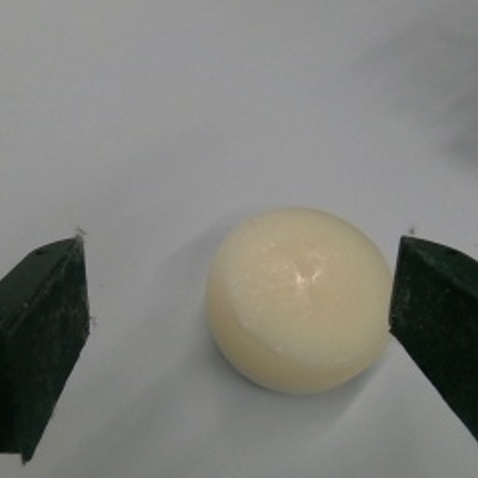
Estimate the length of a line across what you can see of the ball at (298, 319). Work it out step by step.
Actual size ~ 6.6 cm
Opposite edges: (298, 208), (298, 393)
Apparent size = 393 - 208 = 185 px
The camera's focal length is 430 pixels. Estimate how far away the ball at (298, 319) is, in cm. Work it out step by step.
Depth = focal length * actual size / apparent size = 430 * 6.6 / 185 = 15.3 cm
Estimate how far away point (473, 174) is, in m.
0.226
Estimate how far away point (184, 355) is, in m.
0.164
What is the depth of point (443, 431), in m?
0.153
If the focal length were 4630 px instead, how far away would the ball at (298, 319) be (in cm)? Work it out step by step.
Depth = focal length * actual size / apparent size = 4630 * 6.6 / 185 = 165.2 cm
